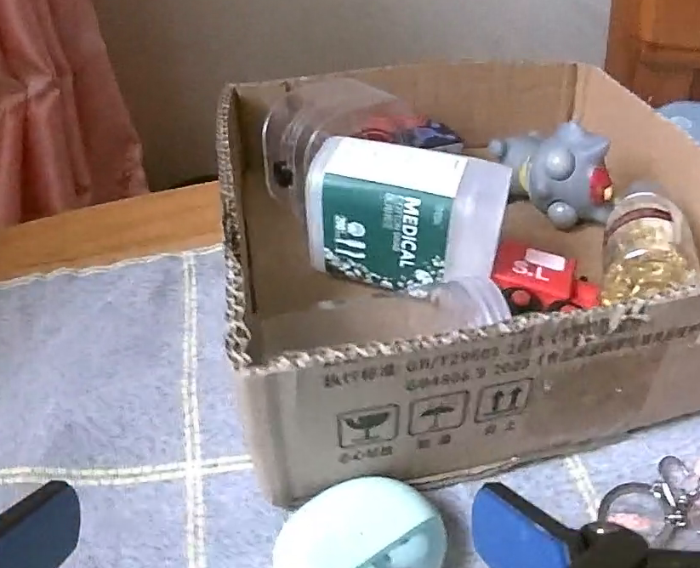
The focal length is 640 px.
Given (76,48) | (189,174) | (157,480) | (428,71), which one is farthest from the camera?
(189,174)

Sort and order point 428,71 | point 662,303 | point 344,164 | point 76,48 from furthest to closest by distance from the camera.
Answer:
point 76,48 > point 428,71 > point 344,164 > point 662,303

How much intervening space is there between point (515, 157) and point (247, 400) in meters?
0.23

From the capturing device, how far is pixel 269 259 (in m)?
0.32

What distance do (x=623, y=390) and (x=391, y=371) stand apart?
10.1cm

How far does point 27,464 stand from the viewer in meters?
0.24

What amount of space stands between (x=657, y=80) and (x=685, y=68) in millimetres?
50

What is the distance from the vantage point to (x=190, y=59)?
86.0 cm

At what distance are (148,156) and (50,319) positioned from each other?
2.239ft

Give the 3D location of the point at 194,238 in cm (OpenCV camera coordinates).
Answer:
(-9.3, -2.8, 37.3)

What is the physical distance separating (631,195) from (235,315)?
0.21 m

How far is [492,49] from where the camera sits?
36.07 inches

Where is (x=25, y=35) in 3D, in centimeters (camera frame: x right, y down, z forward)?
(-29.5, -24.2, 50.8)

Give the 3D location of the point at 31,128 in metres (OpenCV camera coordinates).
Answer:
(-0.310, -0.161, 0.560)

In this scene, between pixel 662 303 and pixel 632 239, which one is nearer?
pixel 662 303

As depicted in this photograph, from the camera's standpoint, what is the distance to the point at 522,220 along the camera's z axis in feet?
1.13

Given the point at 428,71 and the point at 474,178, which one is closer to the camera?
the point at 474,178

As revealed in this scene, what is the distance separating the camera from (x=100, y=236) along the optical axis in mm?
379

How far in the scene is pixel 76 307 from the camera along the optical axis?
317 millimetres

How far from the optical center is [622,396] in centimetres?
22.8

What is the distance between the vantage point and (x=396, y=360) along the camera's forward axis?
0.618ft

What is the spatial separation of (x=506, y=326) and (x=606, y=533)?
105mm
